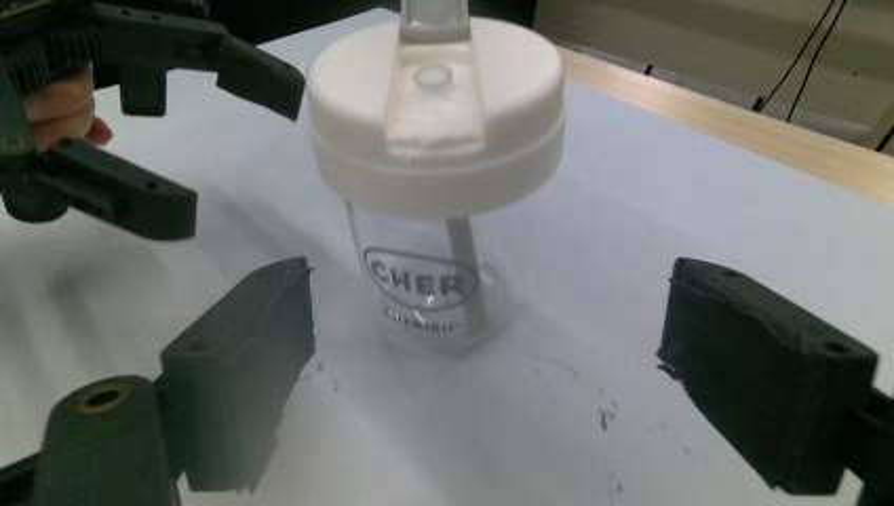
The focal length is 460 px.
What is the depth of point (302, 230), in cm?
26.0
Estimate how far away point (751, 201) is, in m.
0.263
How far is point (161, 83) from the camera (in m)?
0.210
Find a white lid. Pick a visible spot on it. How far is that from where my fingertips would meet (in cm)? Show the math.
Where the fingertips would meet: pixel (482, 279), depth ≈ 11.2 cm
White lid: pixel (439, 112), depth ≈ 11.8 cm
Forward = object depth - fingertip depth = 11.8 - 11.2 = 0.6 cm
Right of the fingertips ≈ -1.1 cm
Down from the fingertips ≈ -4.3 cm
Distance = √(forward² + right² + down²) = √(0.6² + (-1.1)² + (-4.3)²) = 4.5 cm
